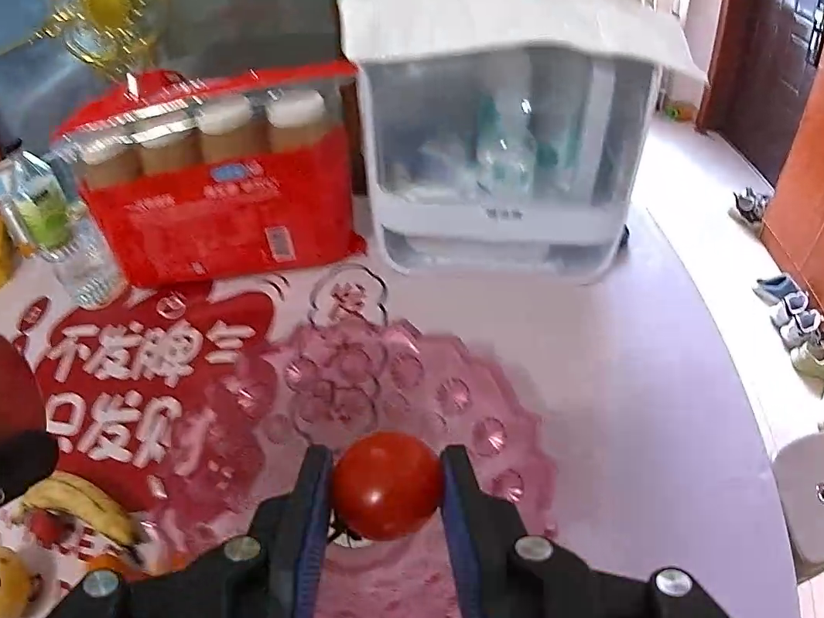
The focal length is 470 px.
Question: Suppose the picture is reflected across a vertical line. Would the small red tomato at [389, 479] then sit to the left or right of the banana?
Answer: left

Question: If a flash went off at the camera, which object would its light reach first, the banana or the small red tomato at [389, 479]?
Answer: the small red tomato

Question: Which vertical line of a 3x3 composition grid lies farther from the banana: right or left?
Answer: right

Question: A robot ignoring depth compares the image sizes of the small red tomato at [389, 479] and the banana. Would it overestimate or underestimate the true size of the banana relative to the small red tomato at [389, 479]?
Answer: underestimate

